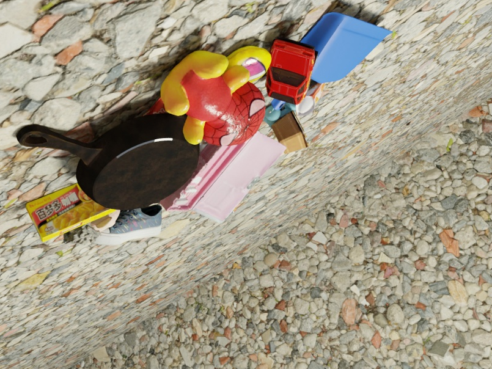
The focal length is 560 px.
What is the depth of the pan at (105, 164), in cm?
93.1
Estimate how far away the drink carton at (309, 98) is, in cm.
125.6
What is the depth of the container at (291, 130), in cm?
128.0
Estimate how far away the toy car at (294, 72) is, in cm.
102.1
